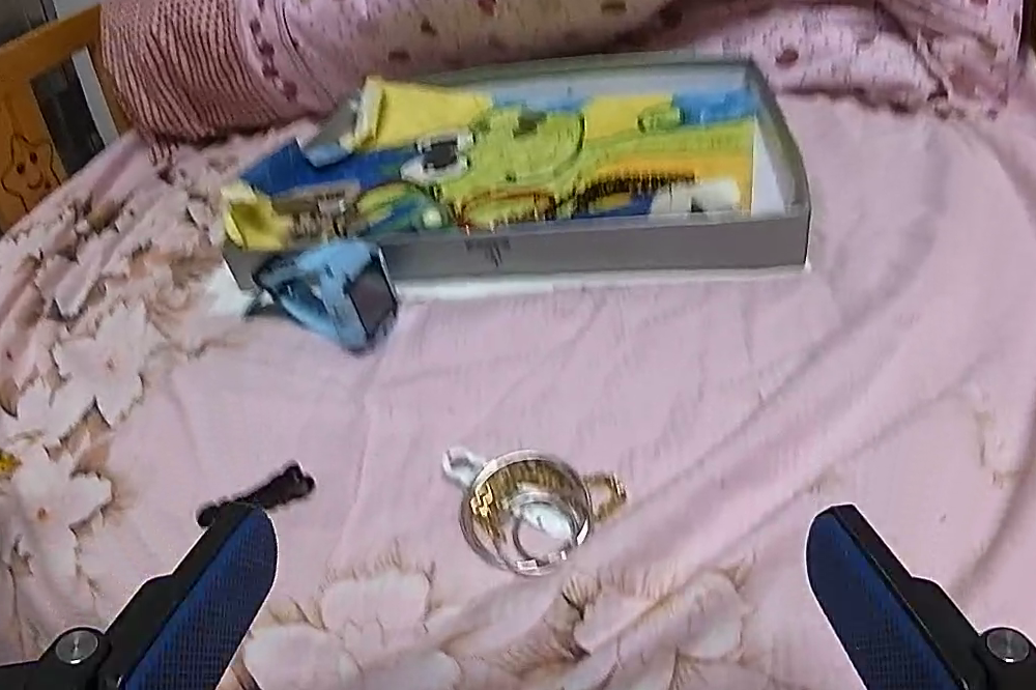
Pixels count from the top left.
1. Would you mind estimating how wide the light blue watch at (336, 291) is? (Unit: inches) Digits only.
2.3
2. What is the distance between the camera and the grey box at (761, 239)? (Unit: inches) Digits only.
11.6
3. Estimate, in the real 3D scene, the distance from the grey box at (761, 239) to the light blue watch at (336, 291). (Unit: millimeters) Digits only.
207
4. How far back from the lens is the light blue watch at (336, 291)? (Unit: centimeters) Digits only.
29.4
